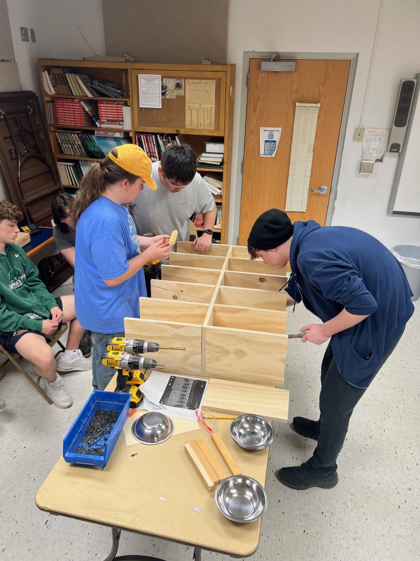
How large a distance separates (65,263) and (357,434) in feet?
11.0

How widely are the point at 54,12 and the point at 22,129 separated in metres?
1.32

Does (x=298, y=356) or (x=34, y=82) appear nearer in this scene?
(x=298, y=356)

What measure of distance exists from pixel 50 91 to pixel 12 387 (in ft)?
9.75

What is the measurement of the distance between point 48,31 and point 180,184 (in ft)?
10.1

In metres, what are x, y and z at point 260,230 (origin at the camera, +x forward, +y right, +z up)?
(1.57, 0.21, 0.21)

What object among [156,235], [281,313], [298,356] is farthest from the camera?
[298,356]

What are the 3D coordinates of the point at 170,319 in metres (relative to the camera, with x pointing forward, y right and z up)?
(1.83, -0.20, -0.19)

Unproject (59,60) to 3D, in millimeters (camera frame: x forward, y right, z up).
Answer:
(3666, -1490, 2172)

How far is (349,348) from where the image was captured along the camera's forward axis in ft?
5.15

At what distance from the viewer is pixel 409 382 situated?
112 inches

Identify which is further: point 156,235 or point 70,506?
point 156,235

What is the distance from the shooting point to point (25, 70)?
3.76 m

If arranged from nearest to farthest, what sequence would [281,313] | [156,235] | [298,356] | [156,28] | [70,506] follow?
[70,506] → [281,313] → [156,235] → [298,356] → [156,28]

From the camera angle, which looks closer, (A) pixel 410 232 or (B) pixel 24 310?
(B) pixel 24 310

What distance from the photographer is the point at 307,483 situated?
1990mm

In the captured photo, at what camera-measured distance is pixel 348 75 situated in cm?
357

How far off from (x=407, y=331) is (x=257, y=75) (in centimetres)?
287

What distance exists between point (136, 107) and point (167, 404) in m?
3.14

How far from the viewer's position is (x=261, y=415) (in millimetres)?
1458

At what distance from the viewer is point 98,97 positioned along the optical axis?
12.3 ft

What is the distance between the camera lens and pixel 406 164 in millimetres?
3723

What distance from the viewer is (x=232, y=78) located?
11.9 ft
